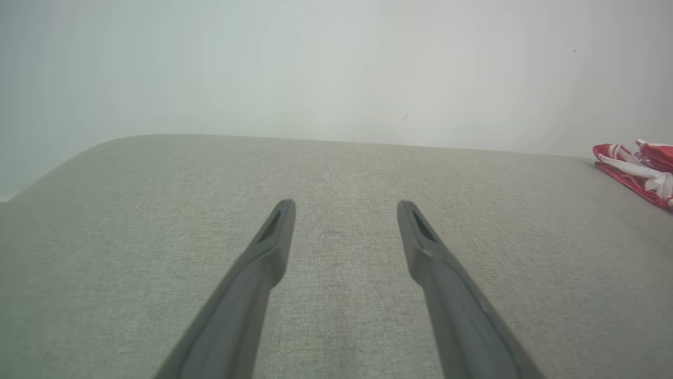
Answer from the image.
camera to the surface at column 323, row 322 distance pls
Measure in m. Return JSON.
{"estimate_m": 0.177}

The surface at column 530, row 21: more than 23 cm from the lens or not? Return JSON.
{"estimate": true}

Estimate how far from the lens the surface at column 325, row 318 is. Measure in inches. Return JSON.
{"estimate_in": 7.0}

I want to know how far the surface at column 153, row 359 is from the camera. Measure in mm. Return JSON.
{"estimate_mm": 149}

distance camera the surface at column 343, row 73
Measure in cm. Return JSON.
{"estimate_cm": 55.2}

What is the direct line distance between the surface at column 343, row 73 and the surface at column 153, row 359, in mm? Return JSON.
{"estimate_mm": 563}

